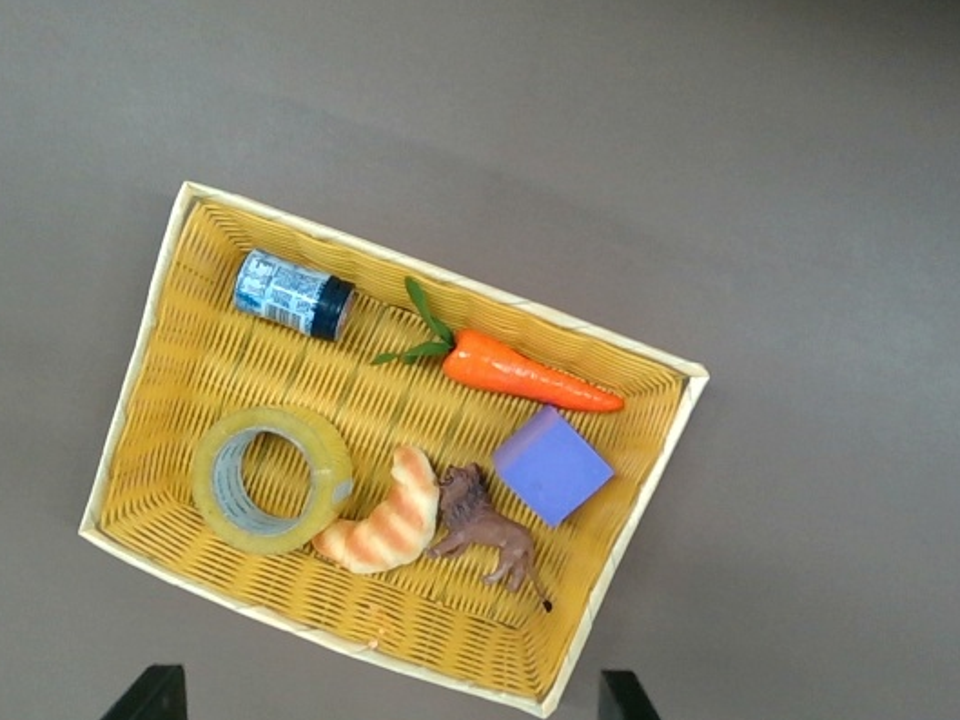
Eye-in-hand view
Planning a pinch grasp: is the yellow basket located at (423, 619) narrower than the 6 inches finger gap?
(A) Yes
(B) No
B
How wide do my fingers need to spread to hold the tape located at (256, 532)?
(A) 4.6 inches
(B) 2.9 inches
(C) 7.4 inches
A
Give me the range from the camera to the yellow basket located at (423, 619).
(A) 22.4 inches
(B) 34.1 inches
A
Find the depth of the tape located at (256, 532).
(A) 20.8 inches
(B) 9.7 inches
A
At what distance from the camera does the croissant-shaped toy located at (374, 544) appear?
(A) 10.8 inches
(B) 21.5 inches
B
